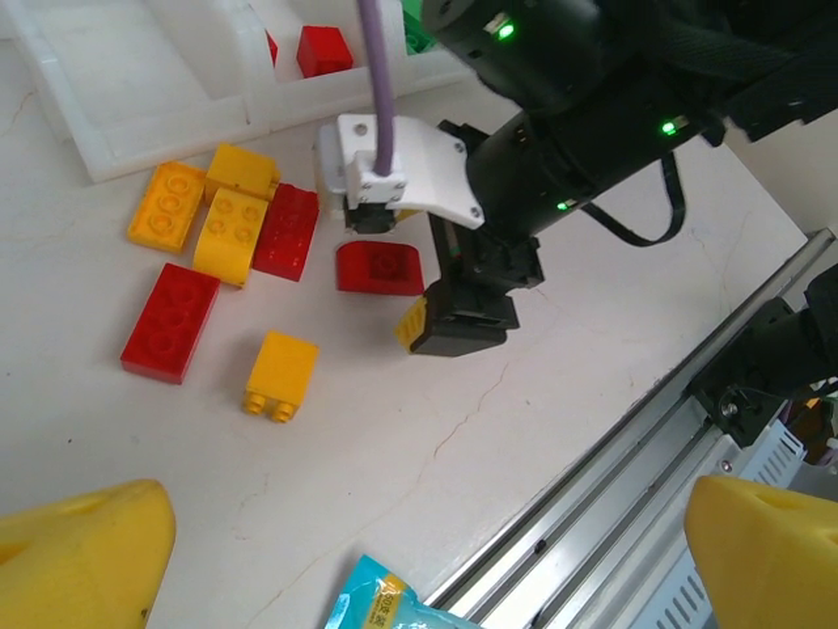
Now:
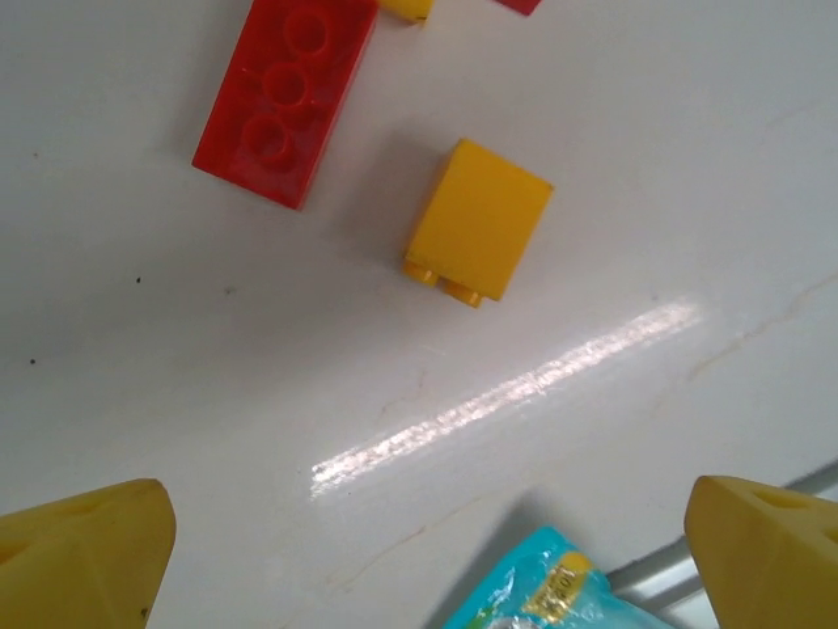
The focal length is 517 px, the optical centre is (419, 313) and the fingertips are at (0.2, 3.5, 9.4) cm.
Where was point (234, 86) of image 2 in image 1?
[144, 322]
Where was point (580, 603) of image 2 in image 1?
[401, 617]
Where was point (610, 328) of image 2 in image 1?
[379, 432]
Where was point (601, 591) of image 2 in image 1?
[416, 607]
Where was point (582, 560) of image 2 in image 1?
[396, 582]
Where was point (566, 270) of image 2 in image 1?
[344, 402]
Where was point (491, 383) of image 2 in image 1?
[311, 477]
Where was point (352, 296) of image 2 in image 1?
[216, 432]
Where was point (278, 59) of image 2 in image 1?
[168, 307]
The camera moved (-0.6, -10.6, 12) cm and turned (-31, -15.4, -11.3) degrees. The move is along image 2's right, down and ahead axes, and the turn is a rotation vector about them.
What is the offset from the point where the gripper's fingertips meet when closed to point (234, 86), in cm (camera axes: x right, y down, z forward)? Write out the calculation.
Same point in image 1: (144, 322)
Lens distortion: small
Without the rotation = (144, 322) rotated by (31, 15.4, 11.3) degrees = (307, -18)
Parallax in y = -18 - 86 = -104 px
Pixels from centre = -18 - 313 = -331 px
Depth = (focal length * move down - pixels from centre * move ahead) / parallax = (517 * (-10.6) - (-331) * 12) / (-104) = (-5480.2 - (-3972)) / (-104) = -1508.2 / (-104) = 14.5 cm
Right of the camera ≈ -5.3 cm
Down from the camera ≈ -6.5 cm
From the fingertips = (right, down, depth) - fingertips = (-5.3, -6.5, 14.5) - (0.2, 3.5, 9.4) = (-5.5, -10.0, 5.1) cm
Would the fingertips close on that exact spot? no
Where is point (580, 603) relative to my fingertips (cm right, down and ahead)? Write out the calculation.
Same point in image 1: (401, 617)
Lens distortion: small
Without the rotation = (401, 617) rotated by (31, 15.4, 11.3) degrees = (511, 315)
Parallax in y = 315 - 603 = -288 px
Pixels from centre = 315 - 313 = 2 px
Depth = (focal length * move down - pixels from centre * move ahead) / parallax = (517 * (-10.6) - 2 * 12) / (-288) = (-5480.2 - 24) / (-288) = -5504.2 / (-288) = 19.1 cm
Right of the camera = (x - centre x) * depth / focal length = (580 - 419) * 19.1 / 517 = 5.9 cm
Down from the camera = (y - centre y) * depth / focal length = (603 - 313) * 19.1 / 517 = 10.7 cm
From the fingertips = (right, down, depth) - fingertips = (5.9, 10.7, 19.1) - (0.2, 3.5, 9.4) = (5.7, 7.2, 9.7) cm
Would the fingertips close on that exact spot? no
